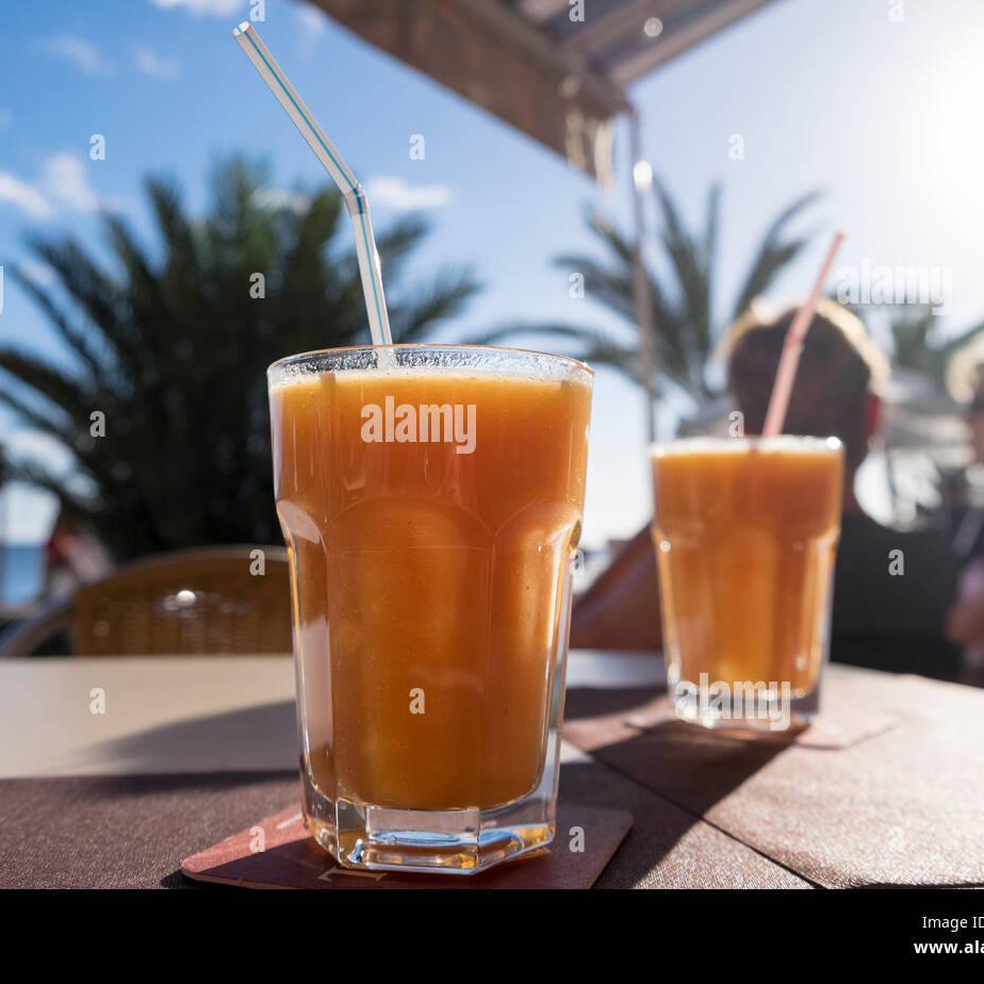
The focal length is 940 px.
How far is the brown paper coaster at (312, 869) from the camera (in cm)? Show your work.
Edges: (193, 855), (616, 852)
True size ~ 26.3 cm
Size in the image = sqrt((616 - 193)**2 + (855 - 852)**2) = 423 px
Distance = focal length * true size / size in the image = 940 * 26.3 / 423 = 58.4 cm
